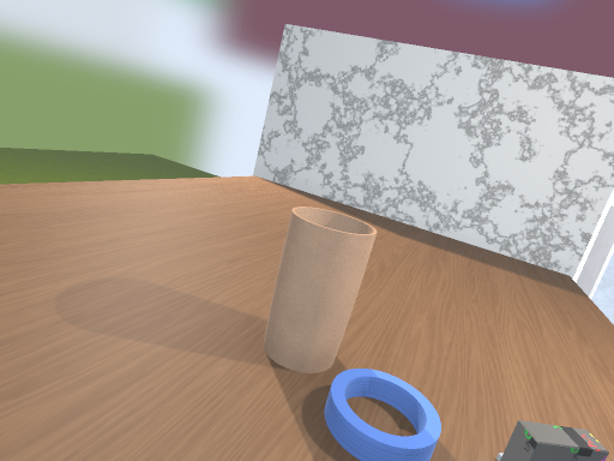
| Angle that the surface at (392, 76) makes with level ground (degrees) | 90 |
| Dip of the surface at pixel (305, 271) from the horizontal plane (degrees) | 89 |
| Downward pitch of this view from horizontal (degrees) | 14 |
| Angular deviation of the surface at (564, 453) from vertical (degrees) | 1 |
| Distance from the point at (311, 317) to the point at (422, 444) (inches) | 5.7 |
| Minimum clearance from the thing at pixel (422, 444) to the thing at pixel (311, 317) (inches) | 1.2 |
